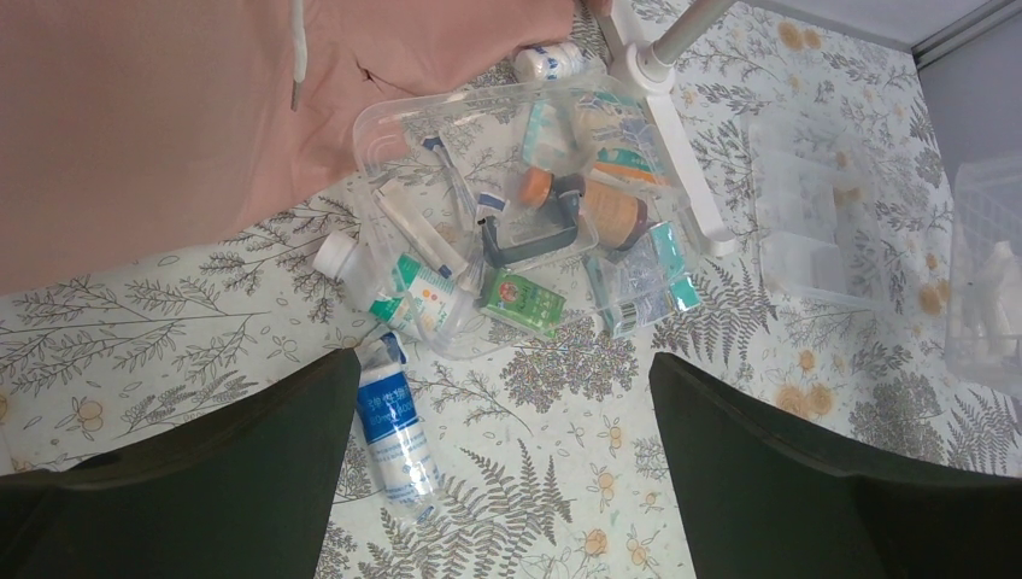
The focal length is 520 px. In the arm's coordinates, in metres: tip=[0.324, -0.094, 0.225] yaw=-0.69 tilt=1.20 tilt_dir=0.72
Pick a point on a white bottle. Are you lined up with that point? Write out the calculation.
White bottle: at (441, 306)
Going straight down, the gripper lands at: (391, 406)
Offset right in the picture ≈ 0.025 m
Offset up in the picture ≈ 0.062 m
Picture right, in the arm's axes = (cos(yaw), sin(yaw)) = (cos(-0.69), sin(-0.69)) = (0.771, -0.637)
Picture up, in the arm's axes = (-sin(yaw), cos(yaw)) = (0.637, 0.771)
Move = offset right * picture right + offset up * picture up = 0.025 * (0.771, -0.637) + 0.062 * (0.637, 0.771) = (0.059, 0.032) m
Target = tip + move = (0.324, -0.094) + (0.059, 0.032) = (0.383, -0.062) m
Length of the move = sqrt(0.059^2 + 0.032^2) = 0.067 m
Lined up (within 0.02 m)? 0.067 >= 0.02, so no
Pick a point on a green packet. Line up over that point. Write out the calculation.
Green packet: at (523, 304)
Going straight down, the gripper lands at: (391, 406)
Offset right in the picture ≈ 0.092 m
Offset up in the picture ≈ 0.077 m
Picture right, in the arm's axes = (cos(yaw), sin(yaw)) = (cos(-0.69), sin(-0.69)) = (0.771, -0.637)
Picture up, in the arm's axes = (-sin(yaw), cos(yaw)) = (0.637, 0.771)
Move = offset right * picture right + offset up * picture up = 0.092 * (0.771, -0.637) + 0.077 * (0.637, 0.771) = (0.120, 0.001) m
Target = tip + move = (0.324, -0.094) + (0.120, 0.001) = (0.444, -0.093) m
Length of the move = sqrt(0.120^2 + 0.001^2) = 0.120 m
Lined up to begin with (within 0.02 m)? 0.120 >= 0.02, so no
